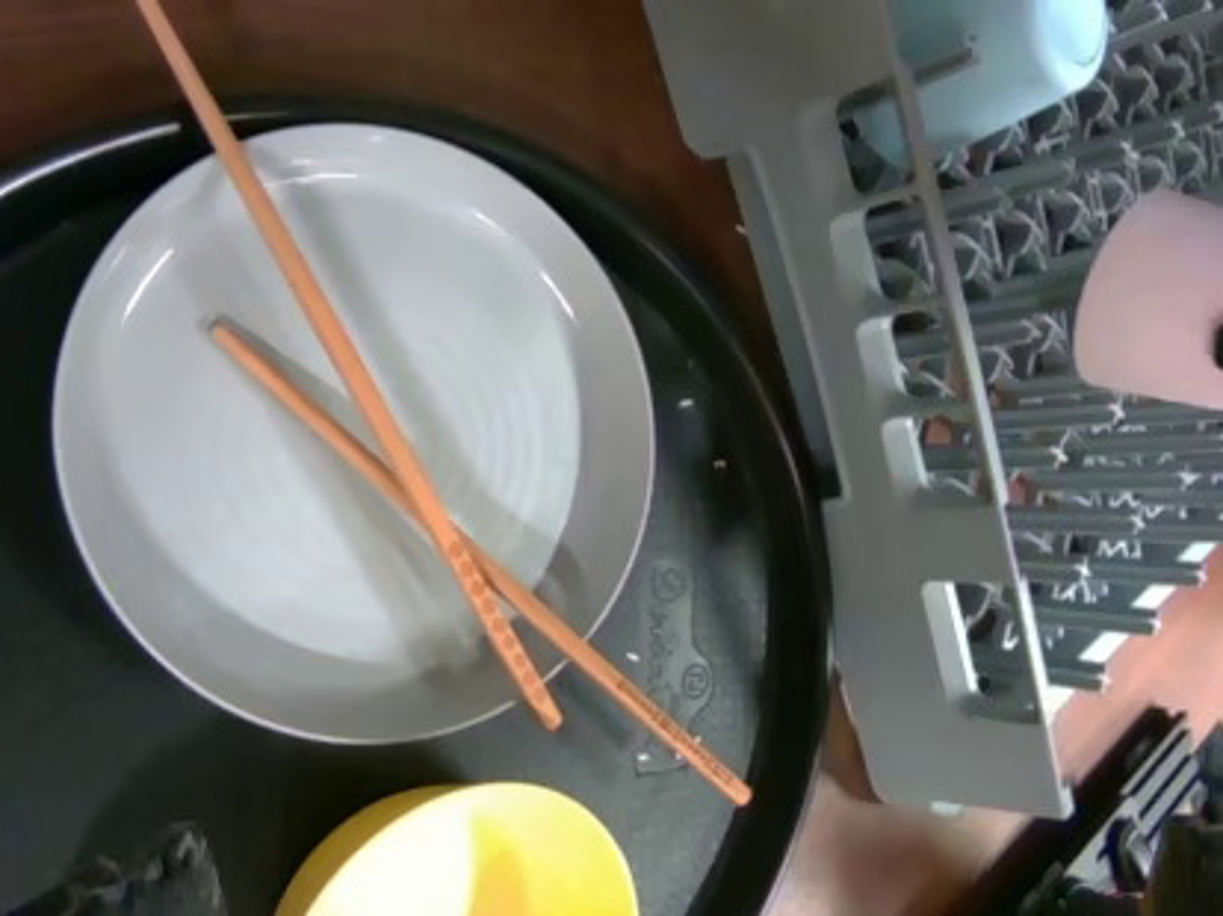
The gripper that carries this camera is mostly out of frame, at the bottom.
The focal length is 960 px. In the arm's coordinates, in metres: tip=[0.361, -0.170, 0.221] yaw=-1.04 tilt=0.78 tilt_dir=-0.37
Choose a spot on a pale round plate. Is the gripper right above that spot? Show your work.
Pale round plate: at (279, 586)
Going straight down, the gripper lands at: (210, 649)
Error right in the image ≈ 0.021 m
Error up in the image ≈ 0.016 m
Image right, in the arm's axes = (cos(yaw), sin(yaw)) = (cos(-1.04), sin(-1.04)) = (0.506, -0.862)
Image up, in the arm's axes = (-sin(yaw), cos(yaw)) = (0.862, 0.506)
Move = error right · image right + error up · image up = 0.021 · (0.506, -0.862) + 0.016 · (0.862, 0.506) = (0.024, -0.010) m
Target = tip + move = (0.361, -0.170) + (0.024, -0.010) = (0.385, -0.180) m
Length of the move = √(0.024² + (-0.010)²) = 0.026 m
Lined up (within 0.02 m)? 0.026 ≥ 0.02, so no
